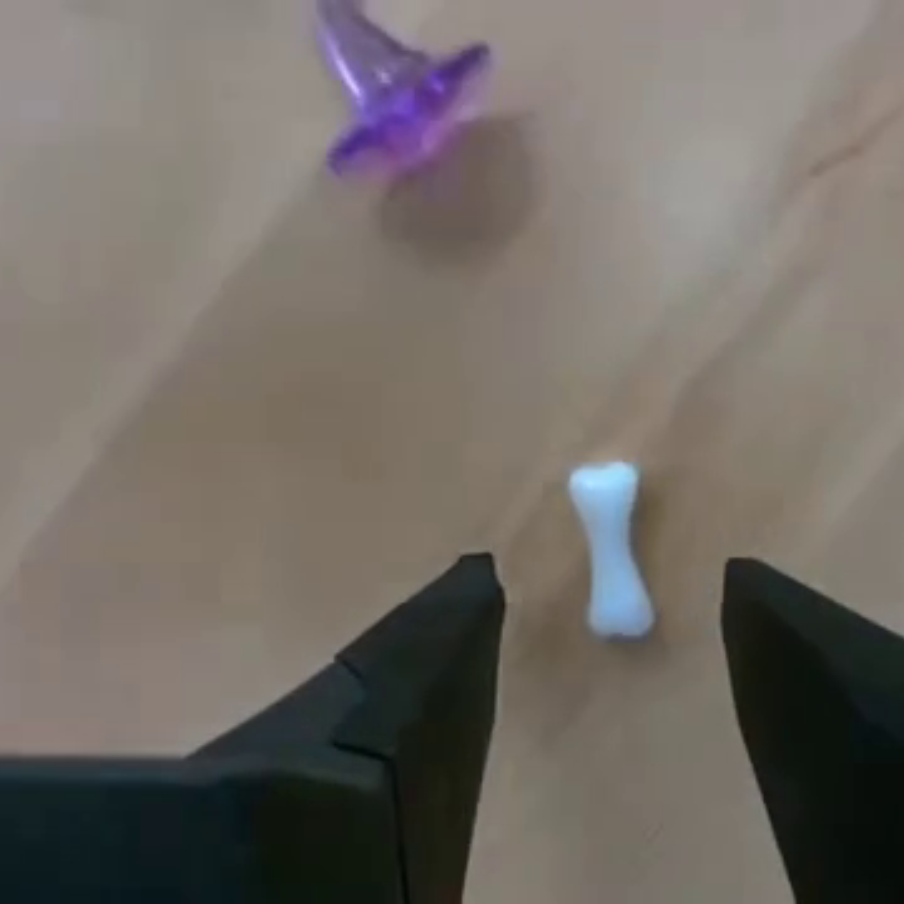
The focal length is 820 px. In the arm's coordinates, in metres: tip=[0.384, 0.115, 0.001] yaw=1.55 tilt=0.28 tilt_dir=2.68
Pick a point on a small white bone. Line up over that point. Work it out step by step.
Small white bone: pixel (608, 551)
Going straight down, the gripper lands at: (610, 583)
Error right in the image ≈ 0.000 m
Error up in the image ≈ 0.005 m
Image right, in the arm's axes = (cos(yaw), sin(yaw)) = (cos(1.55), sin(1.55)) = (0.021, 1.000)
Image up, in the arm's axes = (-sin(yaw), cos(yaw)) = (-1.000, 0.021)
Move = error right × image right + error up × image up = 0.000 × (0.021, 1.000) + 0.005 × (-1.000, 0.021) = (-0.005, 0.000) m
New position = tip + move = (0.384, 0.115) + (-0.005, 0.000) = (0.379, 0.115) m
Distance to move = √((-0.005)² + 0.000²) = 0.005 m
Lined up to begin with (within 0.02 m)? 0.005 < 0.02, so yes
